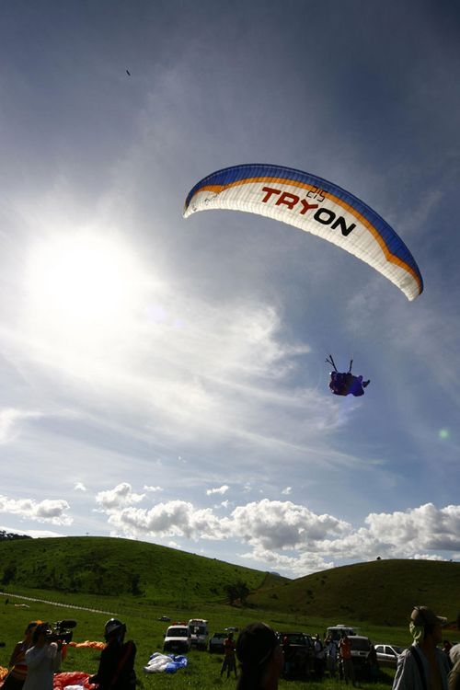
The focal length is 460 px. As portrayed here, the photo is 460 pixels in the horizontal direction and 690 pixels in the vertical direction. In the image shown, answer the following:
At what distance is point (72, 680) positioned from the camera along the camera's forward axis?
1268 centimetres

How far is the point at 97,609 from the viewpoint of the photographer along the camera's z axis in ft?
200

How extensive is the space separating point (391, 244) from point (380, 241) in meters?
0.41

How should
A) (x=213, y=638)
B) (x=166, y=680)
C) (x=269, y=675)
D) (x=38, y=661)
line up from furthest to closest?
(x=213, y=638), (x=166, y=680), (x=38, y=661), (x=269, y=675)

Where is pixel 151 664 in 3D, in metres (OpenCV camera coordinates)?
(-3.26, 13.27, 19.02)

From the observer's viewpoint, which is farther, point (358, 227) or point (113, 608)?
point (113, 608)

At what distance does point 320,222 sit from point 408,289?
430 cm

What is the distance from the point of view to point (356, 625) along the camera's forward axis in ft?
226

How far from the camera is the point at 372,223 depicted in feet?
55.0

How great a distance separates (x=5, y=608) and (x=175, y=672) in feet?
119

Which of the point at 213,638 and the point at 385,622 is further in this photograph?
the point at 385,622

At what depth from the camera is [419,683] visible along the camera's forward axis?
167 inches

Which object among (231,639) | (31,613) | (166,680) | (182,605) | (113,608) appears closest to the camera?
(166,680)

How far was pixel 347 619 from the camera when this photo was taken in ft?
243

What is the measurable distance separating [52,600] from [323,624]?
1635 inches

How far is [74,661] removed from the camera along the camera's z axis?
701 inches

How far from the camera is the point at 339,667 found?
20.7 metres

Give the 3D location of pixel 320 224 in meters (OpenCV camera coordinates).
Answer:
(3.55, -4.74, 17.95)

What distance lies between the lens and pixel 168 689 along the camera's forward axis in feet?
47.3

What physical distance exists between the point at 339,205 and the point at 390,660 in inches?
945

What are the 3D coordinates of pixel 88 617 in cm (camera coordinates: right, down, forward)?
(-1329, 2568, 4312)

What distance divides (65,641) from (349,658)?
16.8m

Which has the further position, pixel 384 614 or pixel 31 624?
pixel 384 614
